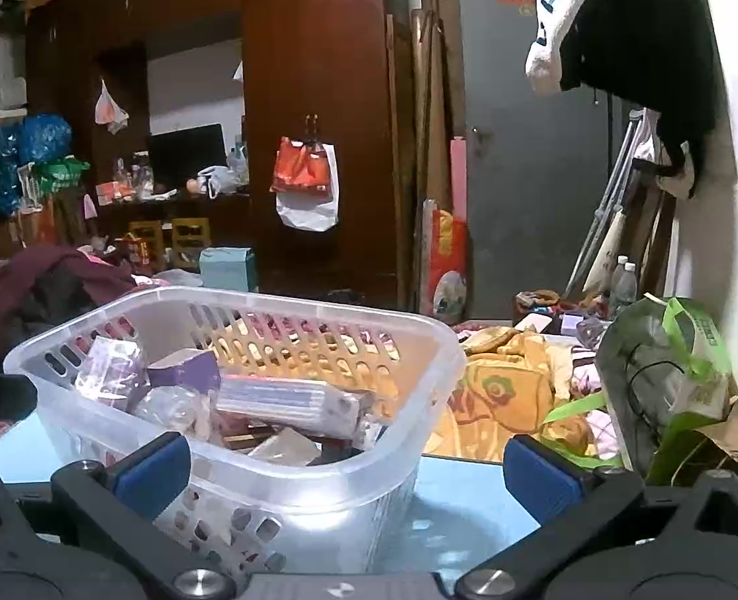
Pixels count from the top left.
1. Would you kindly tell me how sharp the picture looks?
Somewhat soft and slightly grainy.
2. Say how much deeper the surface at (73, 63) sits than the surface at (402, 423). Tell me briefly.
I'd say 7.9 ft.
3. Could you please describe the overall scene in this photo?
The photo shows a cluttered room, with a translucent plastic basket holding assorted small items on a light blue surface in front of a gripper. Behind it are yellow patterned fabric, bags and other belongings. Dark reddish-brown wooden furniture and a grey door stand in the background.
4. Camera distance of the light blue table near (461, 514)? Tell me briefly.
1.1 ft from the camera.
